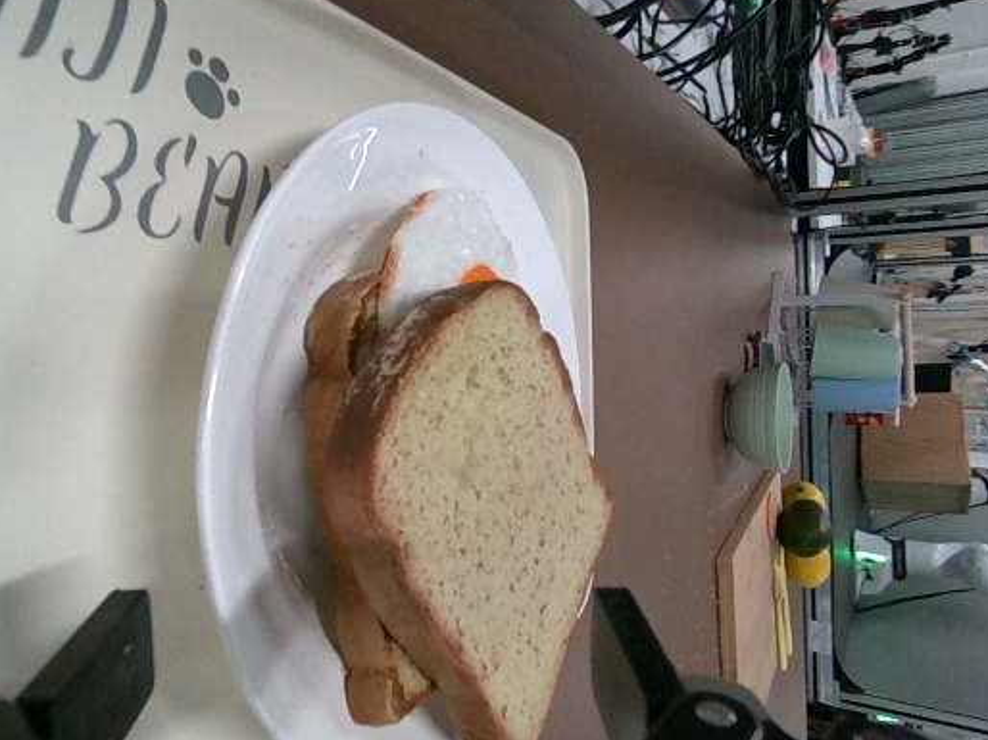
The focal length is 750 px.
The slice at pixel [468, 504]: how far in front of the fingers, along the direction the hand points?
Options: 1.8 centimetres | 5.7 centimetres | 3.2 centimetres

5.7 centimetres

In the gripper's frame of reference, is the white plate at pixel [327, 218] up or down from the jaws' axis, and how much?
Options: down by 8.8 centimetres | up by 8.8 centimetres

up by 8.8 centimetres

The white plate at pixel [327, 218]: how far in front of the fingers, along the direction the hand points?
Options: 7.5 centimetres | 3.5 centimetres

7.5 centimetres

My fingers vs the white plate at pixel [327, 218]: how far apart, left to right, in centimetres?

left by 1.9 centimetres

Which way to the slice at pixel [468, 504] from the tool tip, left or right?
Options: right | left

right

